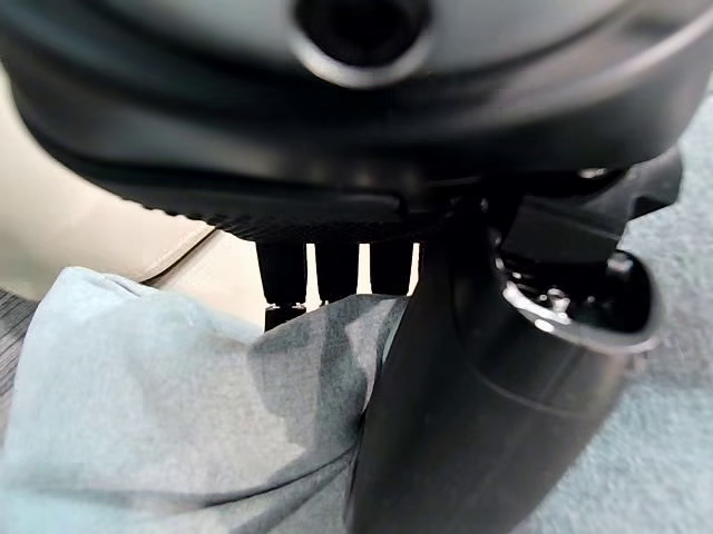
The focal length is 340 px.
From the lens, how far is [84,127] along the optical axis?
50 mm

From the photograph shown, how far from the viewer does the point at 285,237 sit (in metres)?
0.081

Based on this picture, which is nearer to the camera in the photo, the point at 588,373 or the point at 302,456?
the point at 588,373

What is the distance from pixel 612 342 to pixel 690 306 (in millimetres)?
97

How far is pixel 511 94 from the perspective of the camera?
4.5 cm

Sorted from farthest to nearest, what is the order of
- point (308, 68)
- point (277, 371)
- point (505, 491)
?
point (277, 371) → point (505, 491) → point (308, 68)

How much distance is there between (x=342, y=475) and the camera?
8.5 centimetres

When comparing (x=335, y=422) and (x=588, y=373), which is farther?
(x=335, y=422)

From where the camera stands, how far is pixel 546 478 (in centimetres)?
6.5

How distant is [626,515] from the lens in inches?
3.61

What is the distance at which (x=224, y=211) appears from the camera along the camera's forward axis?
0.063 m

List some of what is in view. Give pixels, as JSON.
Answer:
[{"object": "cloth", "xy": [167, 388]}]

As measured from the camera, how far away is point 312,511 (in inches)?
3.33

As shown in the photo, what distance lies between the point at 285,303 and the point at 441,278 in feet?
0.238

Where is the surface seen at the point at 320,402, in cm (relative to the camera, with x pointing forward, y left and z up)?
(8.3, 1.3, -3.0)

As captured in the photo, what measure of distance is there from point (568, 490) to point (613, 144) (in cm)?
9.5

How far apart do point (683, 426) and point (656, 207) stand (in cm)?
7.6

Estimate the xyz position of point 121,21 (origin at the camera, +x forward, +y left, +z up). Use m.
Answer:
(0.040, 0.030, 0.031)
